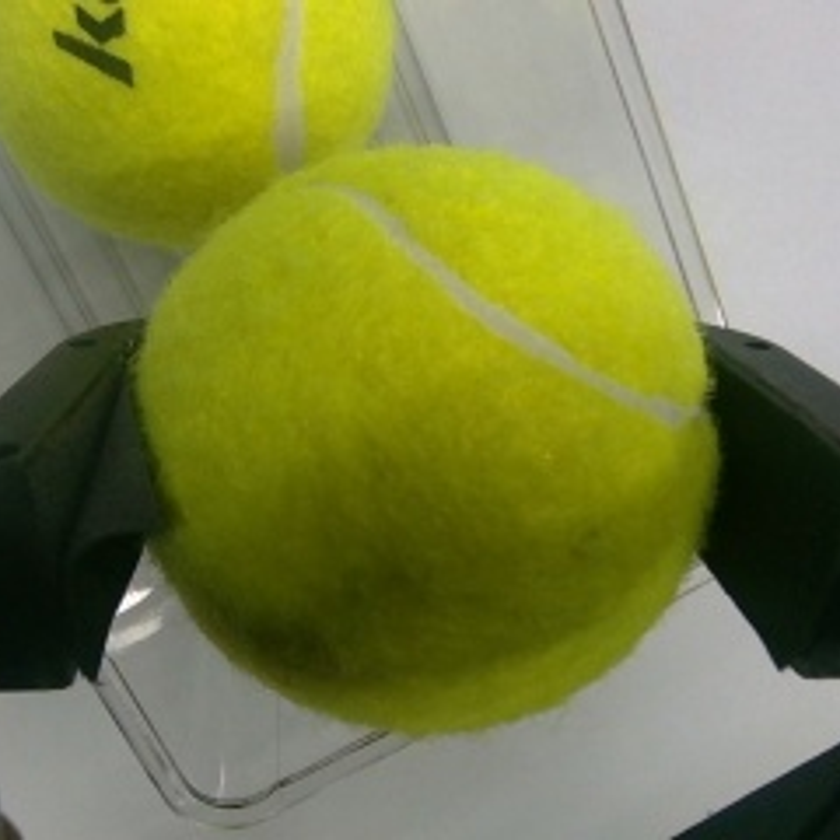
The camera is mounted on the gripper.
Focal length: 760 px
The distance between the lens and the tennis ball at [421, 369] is 7.0 cm.
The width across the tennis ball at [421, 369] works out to 5.9 cm.
